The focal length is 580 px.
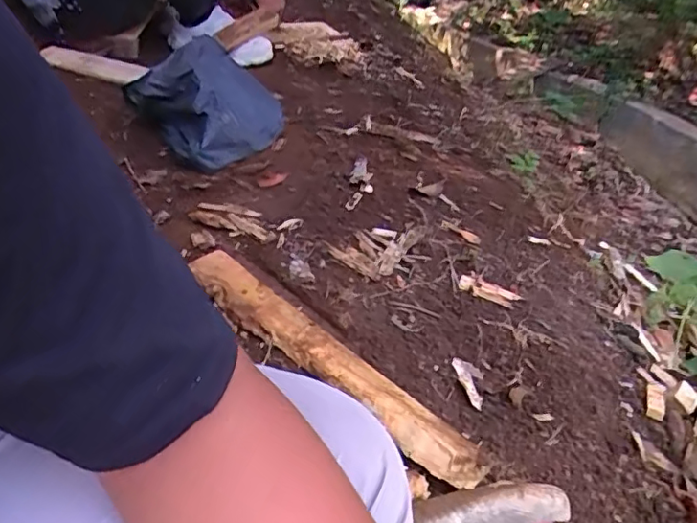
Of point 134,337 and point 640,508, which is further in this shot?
point 640,508

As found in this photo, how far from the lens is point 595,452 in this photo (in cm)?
65.8

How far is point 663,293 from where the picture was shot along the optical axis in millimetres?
1236

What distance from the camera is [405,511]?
1.170 feet

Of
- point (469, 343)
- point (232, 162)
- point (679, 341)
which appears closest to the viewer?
point (469, 343)

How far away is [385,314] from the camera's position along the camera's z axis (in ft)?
2.521

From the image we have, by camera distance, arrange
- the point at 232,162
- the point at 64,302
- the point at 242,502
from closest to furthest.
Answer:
1. the point at 64,302
2. the point at 242,502
3. the point at 232,162

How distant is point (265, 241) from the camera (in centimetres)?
84.9

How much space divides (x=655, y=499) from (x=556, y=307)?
33.3 cm

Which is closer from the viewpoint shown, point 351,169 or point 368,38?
point 351,169

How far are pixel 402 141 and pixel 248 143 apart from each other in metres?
0.340

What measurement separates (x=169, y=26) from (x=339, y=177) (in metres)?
0.773

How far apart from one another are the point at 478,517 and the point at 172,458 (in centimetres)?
26.1

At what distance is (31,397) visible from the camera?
9.66 inches

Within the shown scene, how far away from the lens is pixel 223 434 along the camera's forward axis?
0.281 meters

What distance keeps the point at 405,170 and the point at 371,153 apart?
0.322ft

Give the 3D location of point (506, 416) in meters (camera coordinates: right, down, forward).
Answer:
(0.188, 0.184, 0.685)

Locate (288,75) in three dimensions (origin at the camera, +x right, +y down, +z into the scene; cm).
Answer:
(-15.1, -47.1, 145.6)

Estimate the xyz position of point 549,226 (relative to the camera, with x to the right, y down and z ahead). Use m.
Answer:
(0.432, -0.075, 1.244)

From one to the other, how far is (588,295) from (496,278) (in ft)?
0.884

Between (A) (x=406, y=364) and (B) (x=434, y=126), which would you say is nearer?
(A) (x=406, y=364)

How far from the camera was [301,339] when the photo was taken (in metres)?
0.682

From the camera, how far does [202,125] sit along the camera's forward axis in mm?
999
